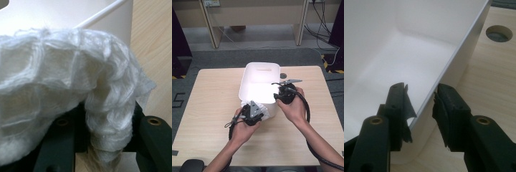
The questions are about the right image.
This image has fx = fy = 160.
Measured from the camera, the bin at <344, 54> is 0.243 m away.
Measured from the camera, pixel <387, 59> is 0.290 m away.
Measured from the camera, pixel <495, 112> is 0.251 m away.
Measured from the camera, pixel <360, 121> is 0.231 m away.
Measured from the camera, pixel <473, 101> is 0.259 m away.
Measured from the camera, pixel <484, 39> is 0.326 m away.
